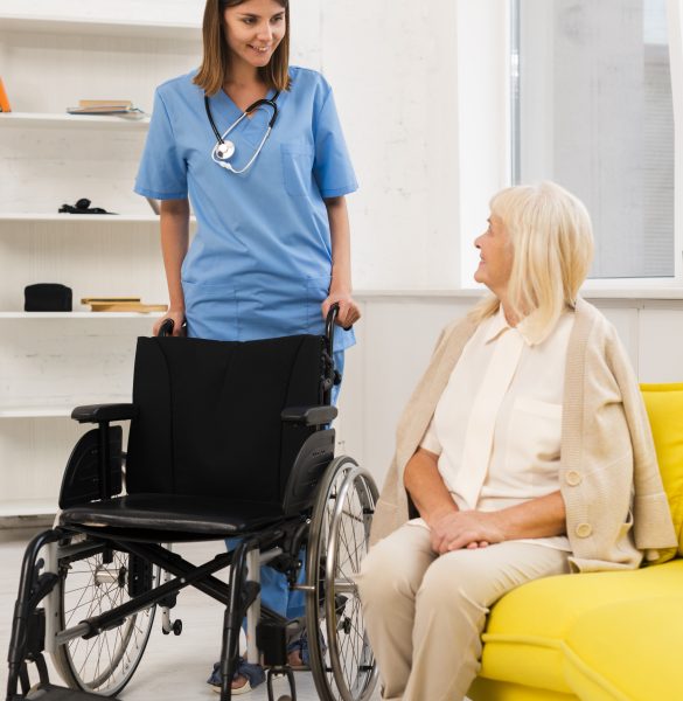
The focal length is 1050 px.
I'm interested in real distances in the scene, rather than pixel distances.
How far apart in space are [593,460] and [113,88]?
2.84 meters

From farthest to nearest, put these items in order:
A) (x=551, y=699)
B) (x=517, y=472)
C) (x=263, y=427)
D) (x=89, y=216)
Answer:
(x=89, y=216), (x=263, y=427), (x=517, y=472), (x=551, y=699)

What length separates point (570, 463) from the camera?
5.41 feet

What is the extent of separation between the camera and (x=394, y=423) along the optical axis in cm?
354

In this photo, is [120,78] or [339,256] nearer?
[339,256]

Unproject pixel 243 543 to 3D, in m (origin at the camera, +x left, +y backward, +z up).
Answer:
(0.16, -1.71, -0.31)

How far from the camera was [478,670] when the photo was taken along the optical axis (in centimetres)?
152

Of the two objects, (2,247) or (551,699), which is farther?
(2,247)

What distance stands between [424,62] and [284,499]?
2.55 m

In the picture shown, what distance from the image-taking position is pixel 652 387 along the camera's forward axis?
182 cm

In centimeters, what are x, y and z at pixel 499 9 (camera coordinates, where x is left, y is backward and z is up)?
(-55, -368, 119)

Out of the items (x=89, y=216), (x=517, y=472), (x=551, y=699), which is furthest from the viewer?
(x=89, y=216)

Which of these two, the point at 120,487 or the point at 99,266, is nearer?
the point at 120,487

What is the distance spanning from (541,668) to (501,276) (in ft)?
2.21

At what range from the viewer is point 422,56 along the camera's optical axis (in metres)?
3.98

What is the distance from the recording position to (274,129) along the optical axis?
7.39 feet

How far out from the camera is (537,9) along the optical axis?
139 inches

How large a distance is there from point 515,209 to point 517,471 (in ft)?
1.43

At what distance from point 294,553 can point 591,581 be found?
1.88ft

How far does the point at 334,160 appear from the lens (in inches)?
91.8

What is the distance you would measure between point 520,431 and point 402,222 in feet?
8.02

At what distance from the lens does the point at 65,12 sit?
3875 millimetres

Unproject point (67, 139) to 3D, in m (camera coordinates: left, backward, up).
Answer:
(1.02, -3.91, 0.78)
